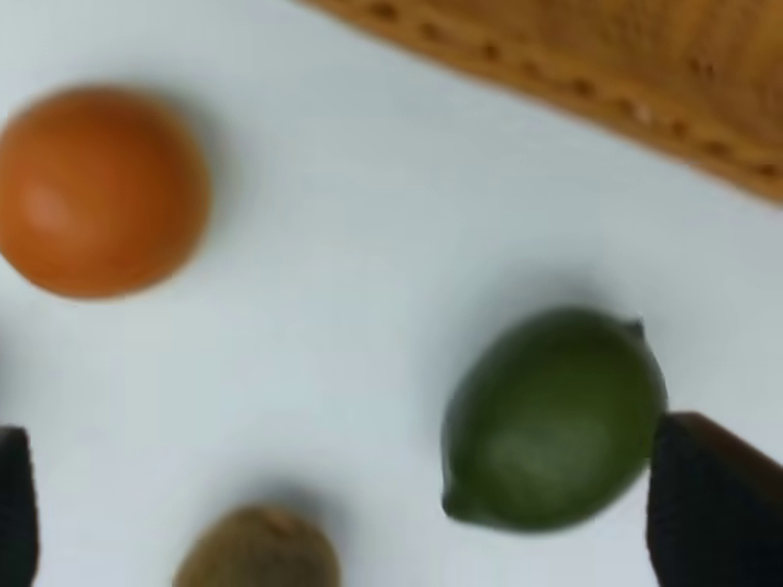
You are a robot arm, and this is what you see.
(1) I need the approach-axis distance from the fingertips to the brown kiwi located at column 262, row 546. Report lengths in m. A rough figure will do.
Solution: 0.11m
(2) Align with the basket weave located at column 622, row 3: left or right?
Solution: right
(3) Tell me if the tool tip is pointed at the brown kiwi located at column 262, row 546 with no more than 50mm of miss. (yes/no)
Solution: no
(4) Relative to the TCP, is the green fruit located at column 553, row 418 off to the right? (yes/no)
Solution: yes
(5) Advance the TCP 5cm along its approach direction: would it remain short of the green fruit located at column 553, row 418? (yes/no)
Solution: yes
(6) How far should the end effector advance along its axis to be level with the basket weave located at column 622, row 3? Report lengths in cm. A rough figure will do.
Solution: 18cm
